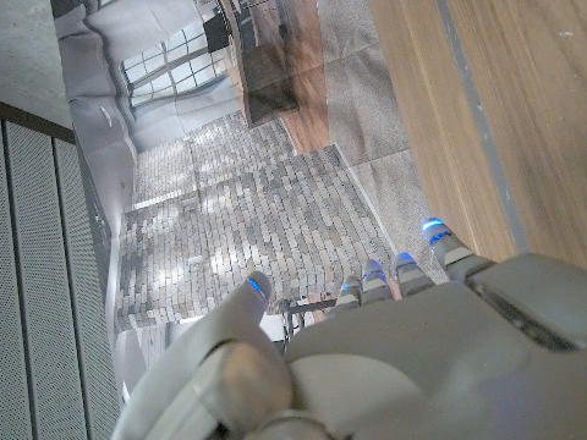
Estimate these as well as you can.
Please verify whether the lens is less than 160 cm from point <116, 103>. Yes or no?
Yes
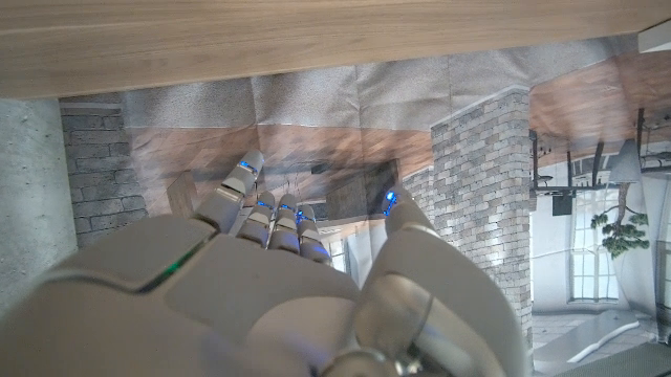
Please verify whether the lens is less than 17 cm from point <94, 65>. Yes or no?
No
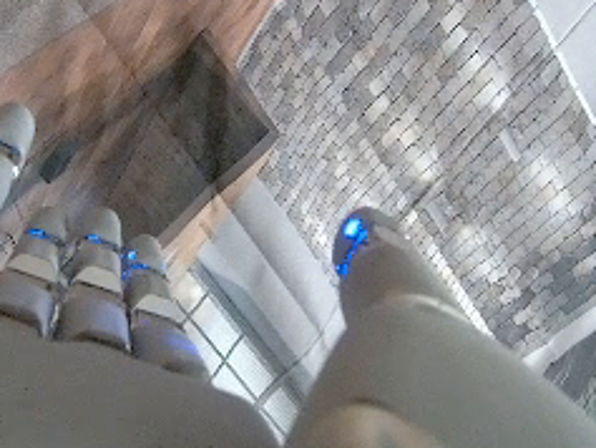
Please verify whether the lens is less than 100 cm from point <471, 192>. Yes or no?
Yes
